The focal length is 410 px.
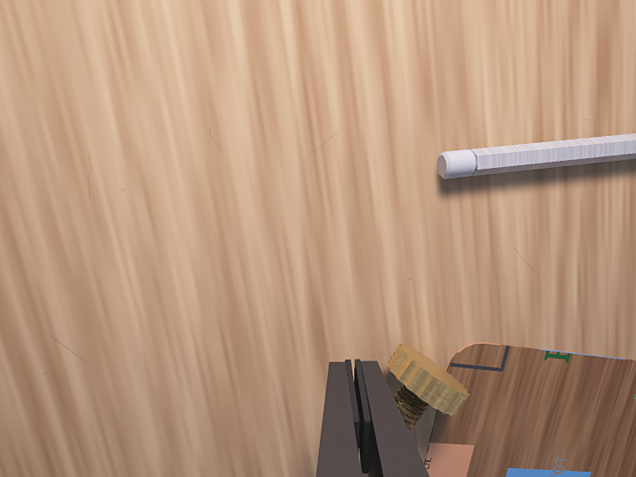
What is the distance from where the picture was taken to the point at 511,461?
0.586ft

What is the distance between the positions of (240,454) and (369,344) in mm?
65

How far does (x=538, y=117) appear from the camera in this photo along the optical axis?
0.15 m

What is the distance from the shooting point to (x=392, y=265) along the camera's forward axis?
0.506ft

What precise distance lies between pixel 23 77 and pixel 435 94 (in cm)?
13.2

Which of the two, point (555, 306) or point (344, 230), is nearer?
point (344, 230)

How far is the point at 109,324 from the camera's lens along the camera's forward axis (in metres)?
0.14

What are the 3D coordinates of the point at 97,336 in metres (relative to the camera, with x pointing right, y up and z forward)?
(-0.076, -0.034, 0.140)

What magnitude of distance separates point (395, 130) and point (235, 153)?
5.7 centimetres

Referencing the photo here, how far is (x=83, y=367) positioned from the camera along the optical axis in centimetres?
14.1

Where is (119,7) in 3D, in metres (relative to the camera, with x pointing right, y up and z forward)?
(-0.060, 0.070, 0.124)

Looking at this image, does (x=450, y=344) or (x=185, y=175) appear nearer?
(x=185, y=175)

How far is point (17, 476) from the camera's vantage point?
144 mm

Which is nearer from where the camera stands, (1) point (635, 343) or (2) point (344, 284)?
(2) point (344, 284)

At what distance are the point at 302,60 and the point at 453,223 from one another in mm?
80

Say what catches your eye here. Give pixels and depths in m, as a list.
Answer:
- pencil (535, 155): 0.146 m
- bolt (424, 385): 0.136 m

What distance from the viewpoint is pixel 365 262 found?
0.499 feet

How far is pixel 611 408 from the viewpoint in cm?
18.3
